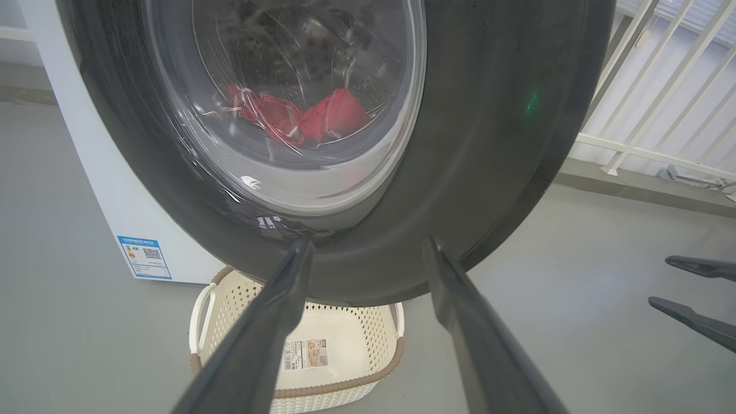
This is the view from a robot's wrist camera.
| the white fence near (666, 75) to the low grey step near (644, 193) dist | 0.522 m. |
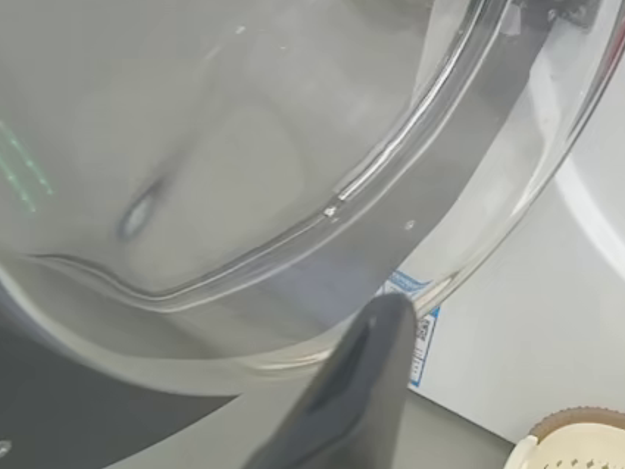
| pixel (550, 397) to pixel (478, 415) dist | 0.076 m. |
